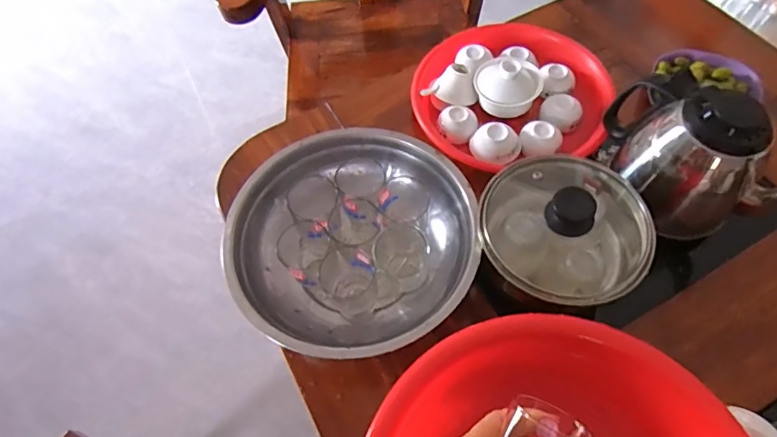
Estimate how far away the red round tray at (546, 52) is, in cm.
63.7
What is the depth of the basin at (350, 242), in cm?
53.1
